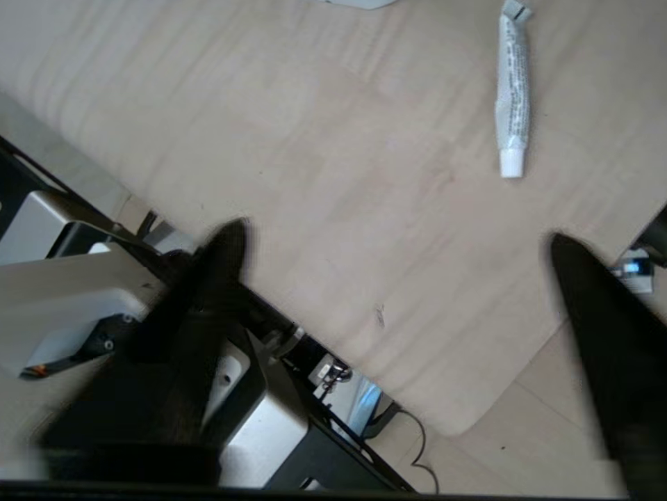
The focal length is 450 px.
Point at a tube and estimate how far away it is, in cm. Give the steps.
Position in the image: (513, 97)
Edges: (496, 89), (530, 89)
Apparent size = 530 - 496 = 34 px
Physical size: about 1.5 cm
Depth = focal length * physical size / apparent size = 450 * 1.5 / 34 = 19.9 cm
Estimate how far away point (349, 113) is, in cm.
22.0
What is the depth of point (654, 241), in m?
0.222
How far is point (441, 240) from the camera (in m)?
0.216
